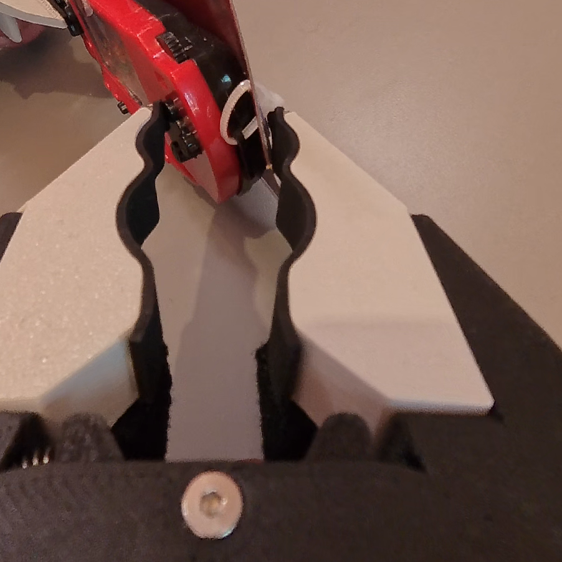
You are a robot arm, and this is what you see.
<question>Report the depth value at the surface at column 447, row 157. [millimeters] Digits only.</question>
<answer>186</answer>
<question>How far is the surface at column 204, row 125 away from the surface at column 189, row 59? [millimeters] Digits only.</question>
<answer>19</answer>
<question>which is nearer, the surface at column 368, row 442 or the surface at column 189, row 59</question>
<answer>surface at column 368, row 442</answer>
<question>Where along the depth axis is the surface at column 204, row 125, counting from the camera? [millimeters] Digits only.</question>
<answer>132</answer>
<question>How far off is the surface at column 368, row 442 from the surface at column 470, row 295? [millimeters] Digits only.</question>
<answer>31</answer>
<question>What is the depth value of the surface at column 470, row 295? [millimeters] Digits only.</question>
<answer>84</answer>
